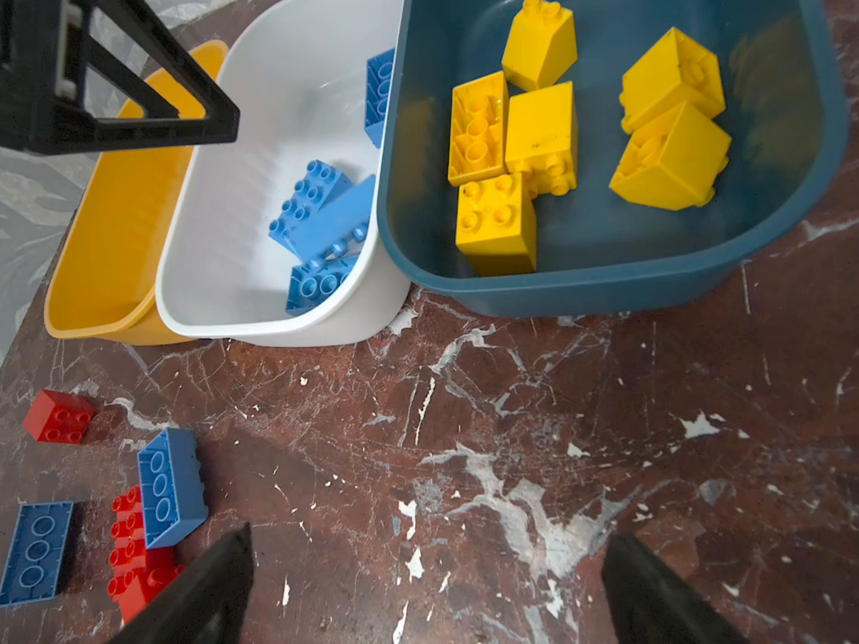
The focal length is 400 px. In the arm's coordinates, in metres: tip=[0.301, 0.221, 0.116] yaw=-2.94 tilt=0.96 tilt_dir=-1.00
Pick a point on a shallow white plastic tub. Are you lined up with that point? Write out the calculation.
Shallow white plastic tub: at (293, 75)
Spot straight below the gripper: (524, 526)
Offset right in the image ≈ -0.149 m
Offset up in the image ≈ 0.316 m
Image right, in the arm's axes = (cos(yaw), sin(yaw)) = (cos(-2.94), sin(-2.94)) = (-0.980, -0.200)
Image up, in the arm's axes = (-sin(yaw), cos(yaw)) = (0.200, -0.980)
Move = offset right × image right + offset up × image up = -0.149 × (-0.980, -0.200) + 0.316 × (0.200, -0.980) = (0.209, -0.280) m
New position = tip + move = (0.301, 0.221) + (0.209, -0.280) = (0.510, -0.059) m
Length of the move = √(0.209² + (-0.280)²) = 0.349 m
Lined up (within 0.02 m)? 0.349 ≥ 0.02, so no
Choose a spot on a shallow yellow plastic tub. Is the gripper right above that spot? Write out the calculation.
Shallow yellow plastic tub: at (100, 294)
Spot straight below the gripper: (524, 526)
Offset right in the image ≈ -0.350 m
Offset up in the image ≈ 0.172 m
Image right, in the arm's axes = (cos(yaw), sin(yaw)) = (cos(-2.94), sin(-2.94)) = (-0.980, -0.200)
Image up, in the arm's axes = (-sin(yaw), cos(yaw)) = (0.200, -0.980)
Move = offset right × image right + offset up × image up = -0.350 × (-0.980, -0.200) + 0.172 × (0.200, -0.980) = (0.377, -0.099) m
New position = tip + move = (0.301, 0.221) + (0.377, -0.099) = (0.678, 0.122) m
Length of the move = √(0.377² + (-0.099)²) = 0.390 m
Lined up (within 0.02 m)? 0.390 ≥ 0.02, so no
